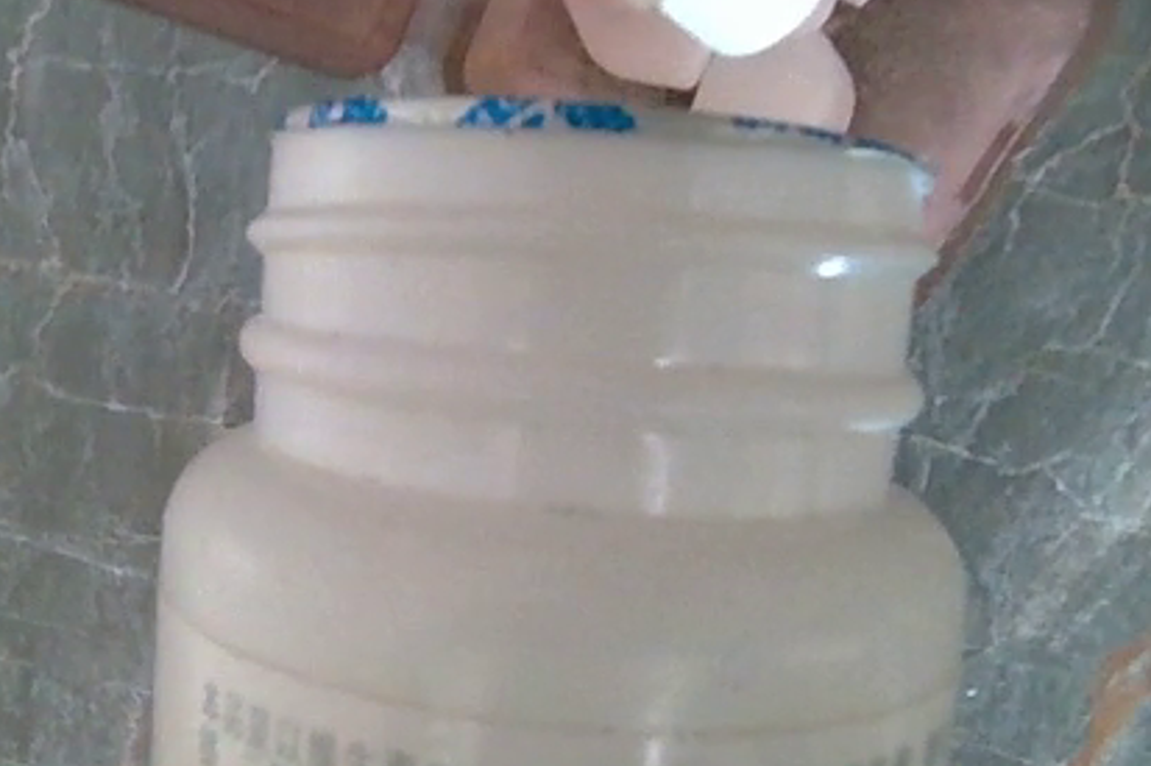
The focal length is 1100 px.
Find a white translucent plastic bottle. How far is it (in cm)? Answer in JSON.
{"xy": [553, 564], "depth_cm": 5.0}
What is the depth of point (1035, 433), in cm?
10.1
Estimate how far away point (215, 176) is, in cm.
10.8
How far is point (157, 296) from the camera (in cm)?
11.4
